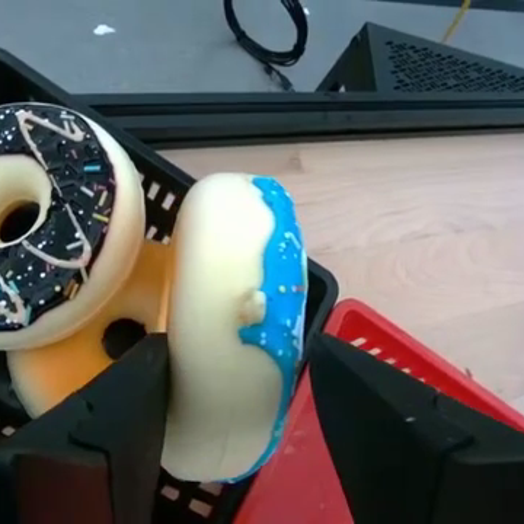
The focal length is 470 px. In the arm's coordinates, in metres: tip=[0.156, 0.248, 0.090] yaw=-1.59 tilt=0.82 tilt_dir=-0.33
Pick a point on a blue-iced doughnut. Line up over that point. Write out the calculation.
Blue-iced doughnut: pixel (235, 328)
Where the gripper would land: (238, 349)
Gap right in the picture ≈ -0.009 m
Gap up in the picture ≈ 0.000 m
Picture right, in the arm's axes = (cos(yaw), sin(yaw)) = (cos(-1.59), sin(-1.59)) = (-0.019, -1.000)
Picture up, in the arm's axes = (-sin(yaw), cos(yaw)) = (1.000, -0.019)
Move = gap right × picture right + gap up × picture up = -0.009 × (-0.019, -1.000) + 0.000 × (1.000, -0.019) = (0.000, 0.009) m
Goal = tip + move = (0.156, 0.248) + (0.000, 0.009) = (0.156, 0.257) m
Distance to move = √(0.000² + 0.009²) = 0.009 m
Lined up before the move (within 0.02 m)? 0.009 < 0.02, so yes
